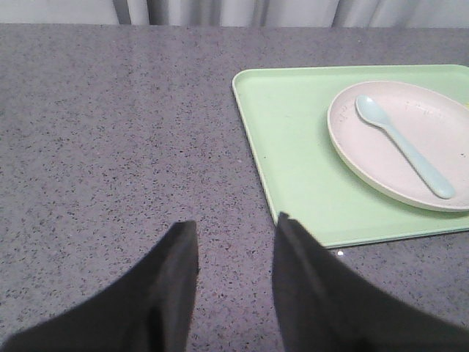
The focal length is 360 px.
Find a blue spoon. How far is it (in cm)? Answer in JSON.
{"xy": [403, 146], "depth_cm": 40.1}
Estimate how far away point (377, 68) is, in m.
0.518
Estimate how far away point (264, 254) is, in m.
0.310
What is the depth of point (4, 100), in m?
0.408
